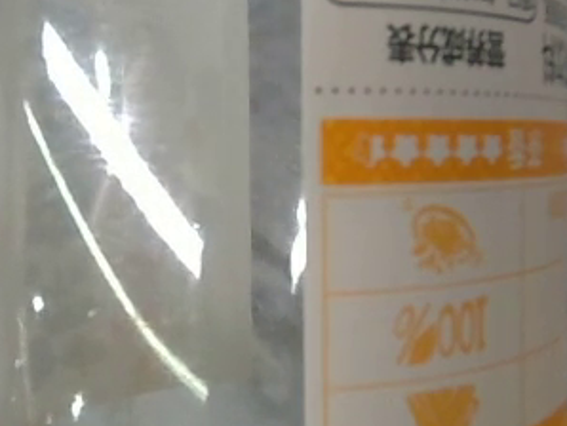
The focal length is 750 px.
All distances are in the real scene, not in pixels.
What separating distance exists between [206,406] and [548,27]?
3.9 centimetres

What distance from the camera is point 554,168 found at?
0.06 metres

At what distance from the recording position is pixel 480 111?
52 mm

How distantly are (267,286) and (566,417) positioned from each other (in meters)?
0.03

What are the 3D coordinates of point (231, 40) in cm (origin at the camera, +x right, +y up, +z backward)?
(-0.4, 1.2, -5.2)

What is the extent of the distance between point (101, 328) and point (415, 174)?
25mm

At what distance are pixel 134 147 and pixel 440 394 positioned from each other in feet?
0.09

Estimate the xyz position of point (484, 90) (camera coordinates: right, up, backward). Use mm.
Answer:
(14, 9, -53)

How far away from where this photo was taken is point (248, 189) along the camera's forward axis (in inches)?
2.07

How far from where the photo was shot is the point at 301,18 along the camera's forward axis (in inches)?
1.95

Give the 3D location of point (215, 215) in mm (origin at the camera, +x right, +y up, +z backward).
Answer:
(-5, 0, -53)

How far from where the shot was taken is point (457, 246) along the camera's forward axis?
0.169 ft

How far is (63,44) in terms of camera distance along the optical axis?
5.2 centimetres

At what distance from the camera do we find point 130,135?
0.05 meters

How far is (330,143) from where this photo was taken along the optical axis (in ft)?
0.16

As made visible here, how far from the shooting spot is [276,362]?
53 millimetres
